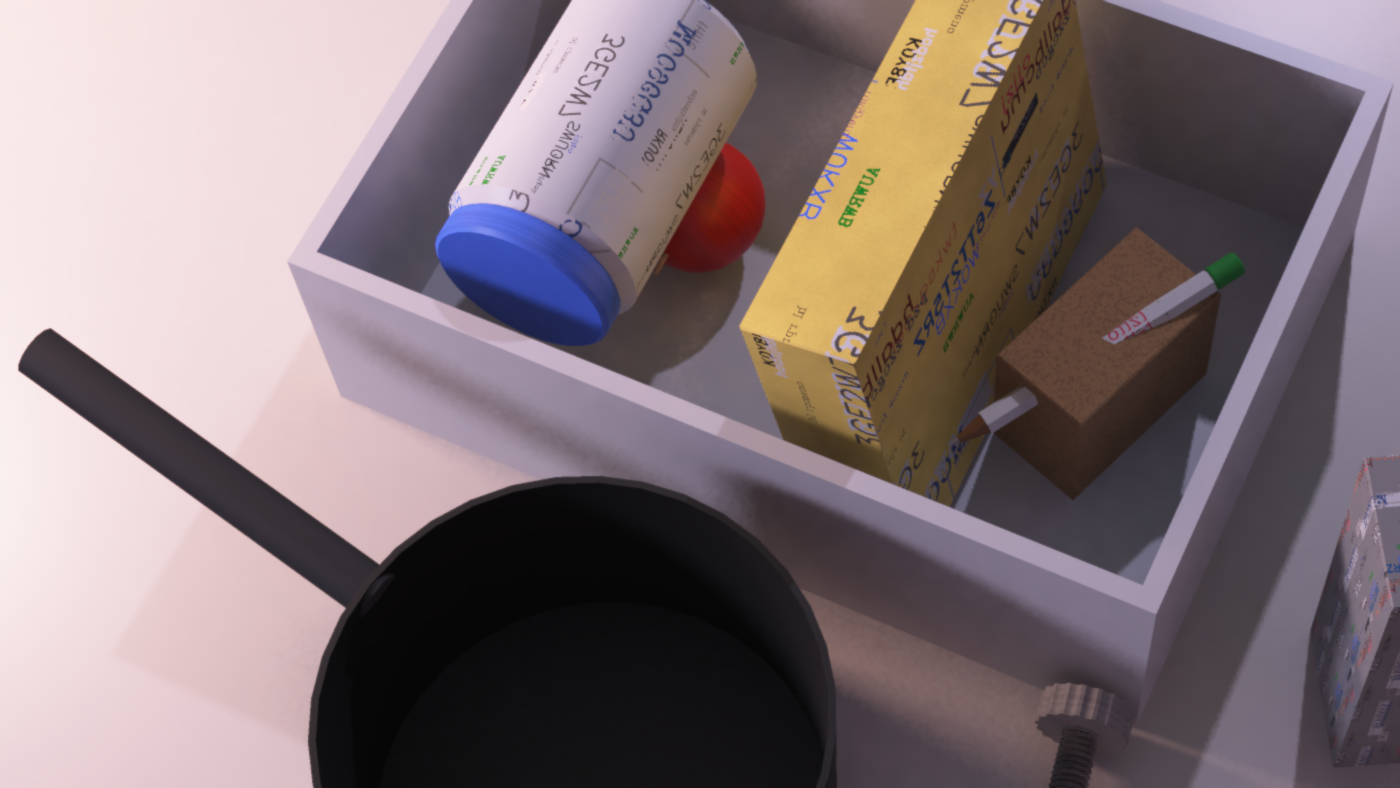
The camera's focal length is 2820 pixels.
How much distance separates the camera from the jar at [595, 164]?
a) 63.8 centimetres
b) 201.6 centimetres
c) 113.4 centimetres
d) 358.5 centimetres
c)
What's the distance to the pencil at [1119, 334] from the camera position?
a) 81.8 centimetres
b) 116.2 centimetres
b)
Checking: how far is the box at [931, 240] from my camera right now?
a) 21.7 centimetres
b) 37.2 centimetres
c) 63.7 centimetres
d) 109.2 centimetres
d)
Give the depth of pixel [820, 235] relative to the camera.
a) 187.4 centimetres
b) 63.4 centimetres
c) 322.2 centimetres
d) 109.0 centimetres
d)
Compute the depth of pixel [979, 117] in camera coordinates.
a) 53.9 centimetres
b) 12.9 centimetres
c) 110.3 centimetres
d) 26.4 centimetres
c)
